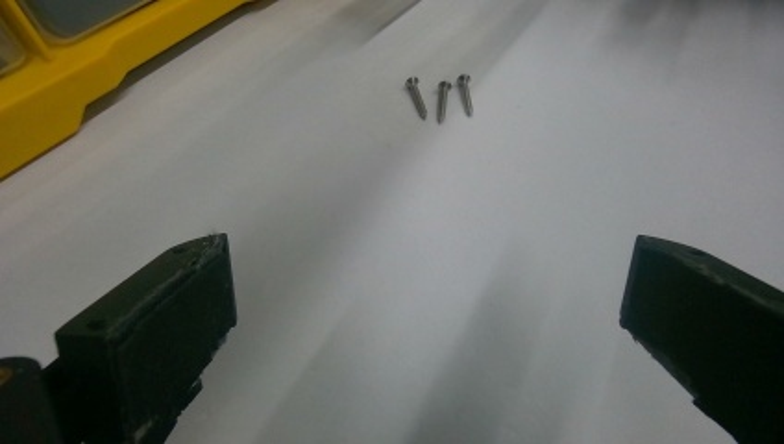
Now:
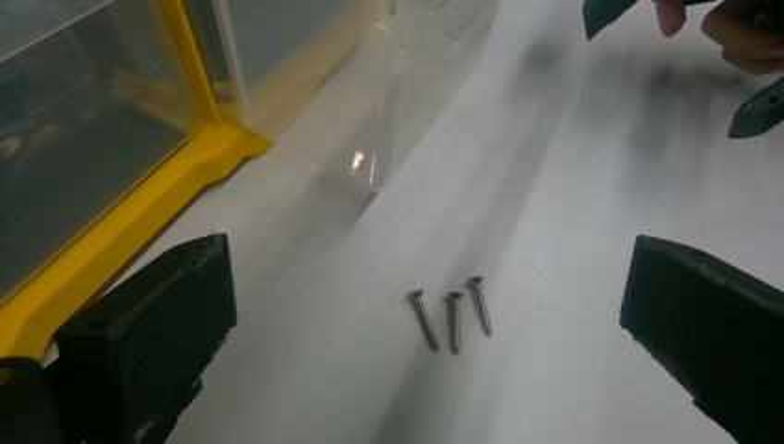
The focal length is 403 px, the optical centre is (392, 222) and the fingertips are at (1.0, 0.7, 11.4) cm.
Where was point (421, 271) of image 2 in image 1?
[419, 72]
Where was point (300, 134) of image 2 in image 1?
out of view
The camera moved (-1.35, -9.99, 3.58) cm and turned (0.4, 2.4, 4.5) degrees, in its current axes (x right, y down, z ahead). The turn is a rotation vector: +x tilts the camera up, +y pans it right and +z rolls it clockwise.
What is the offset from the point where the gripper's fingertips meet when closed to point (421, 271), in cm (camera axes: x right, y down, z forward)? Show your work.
Same point in image 1: (419, 72)
Lens distortion: small
With the camera's turn undone = (419, 72) rotated by (-0.4, -2.4, -4.5) degrees = (390, 74)
Disparity in y = 74 - 271 = -197 px
Pixels from centre = 74 - 222 = -148 px
Depth = (focal length * move down - pixels from centre * move ahead) / disparity = (403 * (-9.99) - (-148) * 3.58) / (-197) = (-4025.97 - (-529.84)) / (-197) = -3496.13 / (-197) = 17.7 cm
Right of the camera = (x - centre x) * depth / focal length = (421 - 392) * 17.7 / 403 = 1.3 cm
Down from the camera = (y - centre y) * depth / focal length = (271 - 222) * 17.7 / 403 = 2.2 cm
Offset = (right, down, depth) - fingertips = (1.3, 2.2, 17.7) - (1.0, 0.7, 11.4) = (0.3, 1.5, 6.3) cm
Would the fingertips close on that exact spot? no
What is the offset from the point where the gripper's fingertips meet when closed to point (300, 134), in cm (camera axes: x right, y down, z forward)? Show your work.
Same point in image 1: out of view, so can't triangulate
Depth ≈ 21.1 cm
Right of the camera = (x - centre x) * depth / focal length = (300 - 392) * 21.1 / 403 = -4.8 cm
Down from the camera = (y - centre y) * depth / focal length = (134 - 222) * 21.1 / 403 = -4.6 cm
Offset = (right, down, depth) - fingertips = (-4.8, -4.6, 21.1) - (1.0, 0.7, 11.4) = (-5.8, -5.3, 9.7) cm
Would the fingertips close on that exact spot? no
